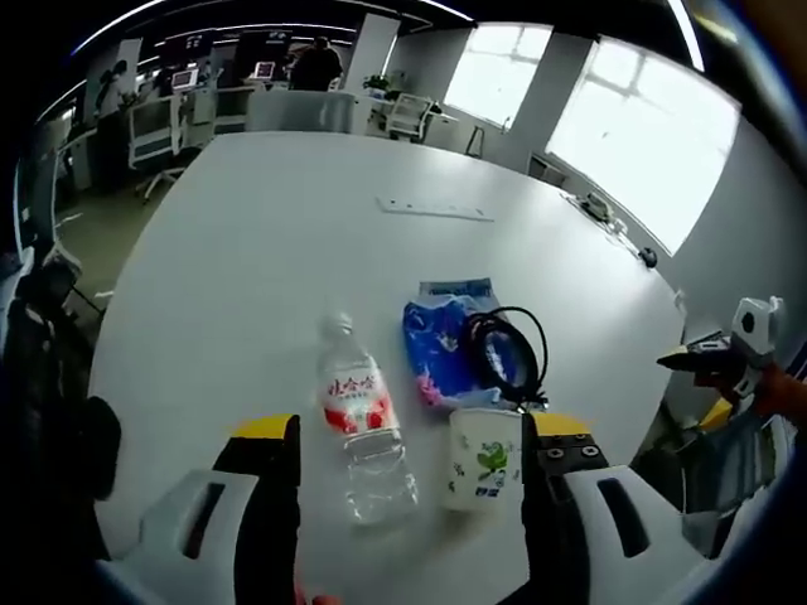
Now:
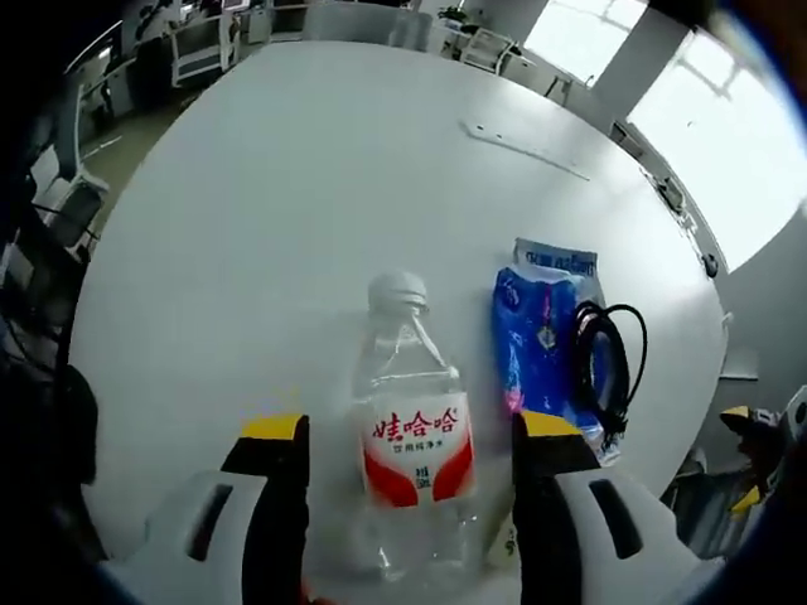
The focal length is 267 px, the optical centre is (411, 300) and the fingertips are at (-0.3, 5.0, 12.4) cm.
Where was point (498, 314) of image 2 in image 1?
[409, 335]
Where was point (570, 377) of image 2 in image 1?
[474, 366]
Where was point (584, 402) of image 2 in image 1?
[491, 382]
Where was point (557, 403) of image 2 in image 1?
[467, 387]
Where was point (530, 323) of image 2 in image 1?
[437, 336]
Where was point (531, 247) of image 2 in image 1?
[432, 286]
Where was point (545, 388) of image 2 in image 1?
[456, 378]
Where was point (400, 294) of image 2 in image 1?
[336, 322]
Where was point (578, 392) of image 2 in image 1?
[484, 376]
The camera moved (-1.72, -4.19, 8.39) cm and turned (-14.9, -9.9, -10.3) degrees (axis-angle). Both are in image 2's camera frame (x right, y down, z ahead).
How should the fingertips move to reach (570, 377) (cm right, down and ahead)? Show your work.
Match in image 1: (474, 366)
Lens distortion: too large to triangulate
Depth: about 15.9 cm
Right of the camera: about 11.3 cm
Down from the camera: about 5.4 cm
From the fingertips = (right, down, depth) - fingertips = (11.3, 5.4, 15.9) - (-0.3, 5.0, 12.4) = (11.6, 0.4, 3.5) cm
Between the fingers? no
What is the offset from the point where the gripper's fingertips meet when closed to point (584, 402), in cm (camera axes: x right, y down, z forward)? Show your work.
Match in image 1: (491, 382)
Lens distortion: too large to triangulate
Depth: about 14.9 cm
Right of the camera: about 12.2 cm
Down from the camera: about 7.2 cm
From the fingertips = (right, down, depth) - fingertips = (12.2, 7.2, 14.9) - (-0.3, 5.0, 12.4) = (12.5, 2.2, 2.5) cm
Between the fingers? no
